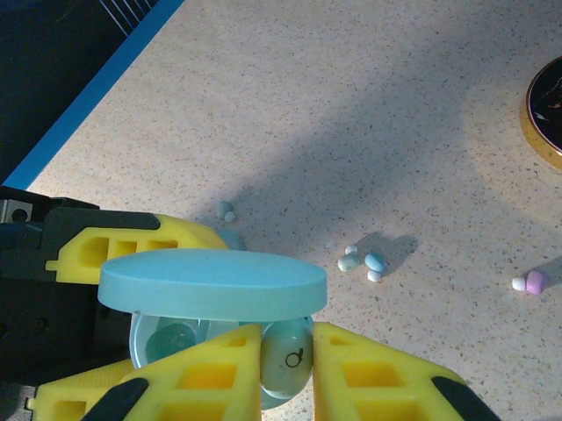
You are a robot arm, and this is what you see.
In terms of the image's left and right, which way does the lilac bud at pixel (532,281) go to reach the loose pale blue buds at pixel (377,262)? left
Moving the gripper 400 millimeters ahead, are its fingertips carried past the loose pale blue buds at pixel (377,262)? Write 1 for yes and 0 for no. 1
